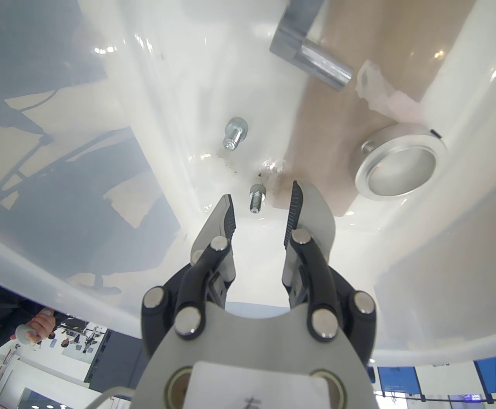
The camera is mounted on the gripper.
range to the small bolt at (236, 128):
10 cm.
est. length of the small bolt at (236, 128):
2 cm.
